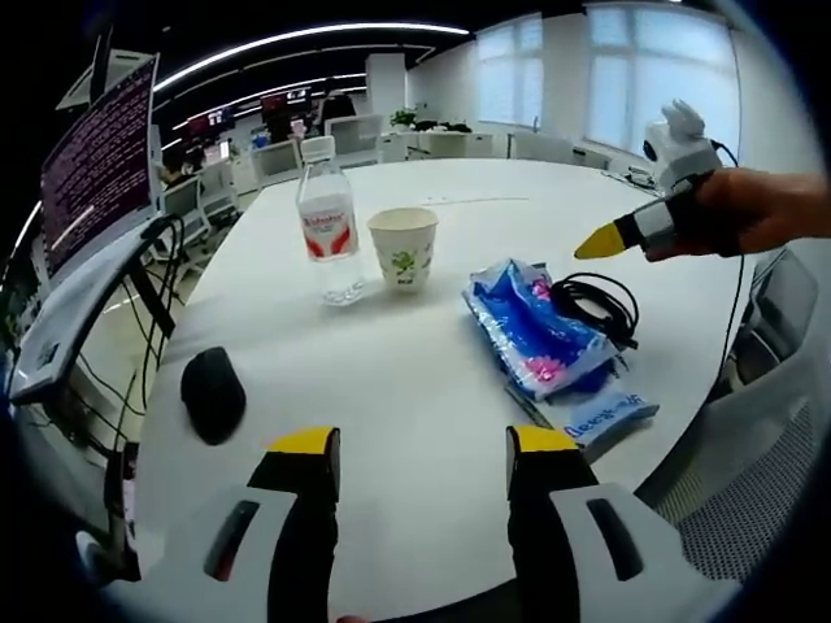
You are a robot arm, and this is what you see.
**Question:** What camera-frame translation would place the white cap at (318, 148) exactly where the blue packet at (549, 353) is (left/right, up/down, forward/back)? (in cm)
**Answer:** 19.1 right, 17.5 down, 0.1 forward

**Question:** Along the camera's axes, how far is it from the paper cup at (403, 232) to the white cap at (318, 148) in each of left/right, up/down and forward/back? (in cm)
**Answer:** 7.2 left, 6.8 up, 5.5 back

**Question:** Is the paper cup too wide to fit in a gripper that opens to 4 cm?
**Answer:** Yes

